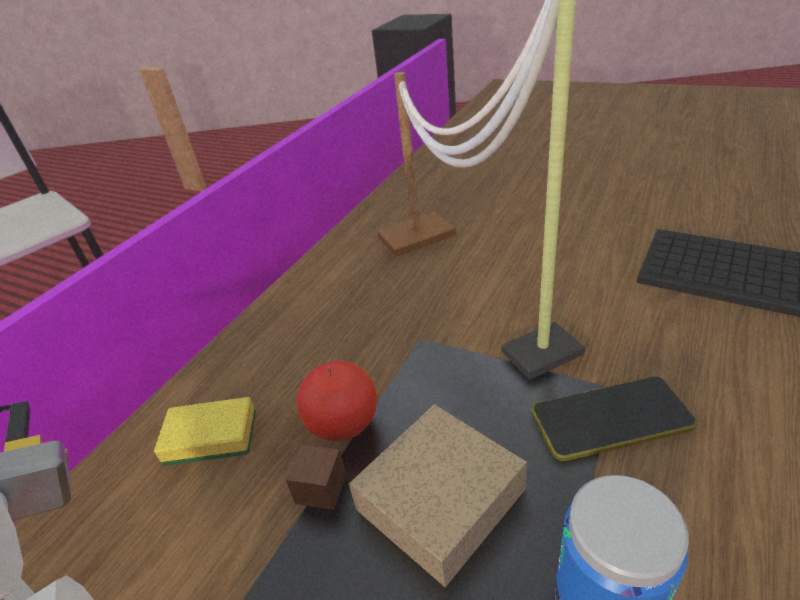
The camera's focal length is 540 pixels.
the jar at column 621, row 543 observed depth:
33.4 centimetres.
the box at column 439, row 491 camera depth:
46.7 centimetres.
3D distance between the sponge at column 206, row 431 and the block at column 316, row 477:
15.2 centimetres.
nearer item, the point at column 741, row 303 vs the point at column 634, row 538:
The point at column 634, row 538.
the sponge at column 206, row 431 camera range:
57.3 centimetres.
